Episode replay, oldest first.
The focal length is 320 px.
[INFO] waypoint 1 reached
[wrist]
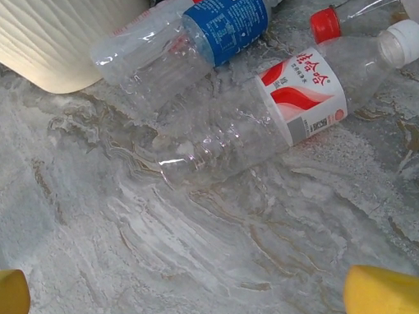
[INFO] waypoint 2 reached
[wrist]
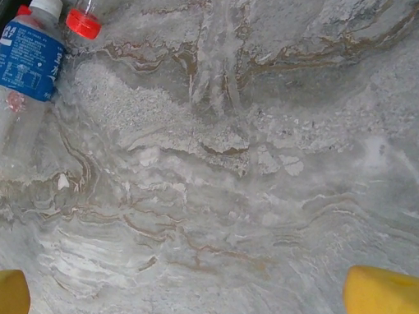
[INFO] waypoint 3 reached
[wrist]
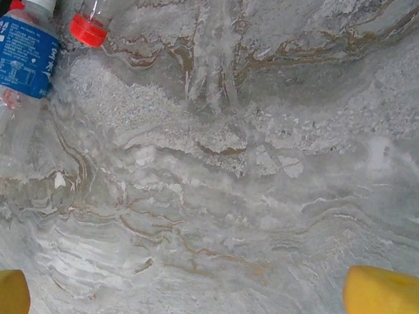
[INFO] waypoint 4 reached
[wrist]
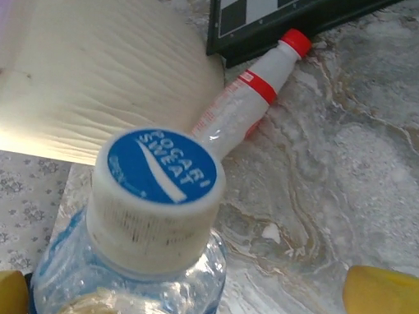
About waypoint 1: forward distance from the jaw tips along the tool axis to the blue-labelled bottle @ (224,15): 272 millimetres
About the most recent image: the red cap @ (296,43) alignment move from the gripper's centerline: 116 millimetres right and 43 millimetres up
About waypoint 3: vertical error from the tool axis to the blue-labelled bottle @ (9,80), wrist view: 9 millimetres up
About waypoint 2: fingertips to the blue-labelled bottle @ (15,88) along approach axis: 268 millimetres
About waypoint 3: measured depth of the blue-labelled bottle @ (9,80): 325 millimetres
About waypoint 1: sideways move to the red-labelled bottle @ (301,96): 87 millimetres right
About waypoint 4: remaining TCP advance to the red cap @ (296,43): 280 millimetres
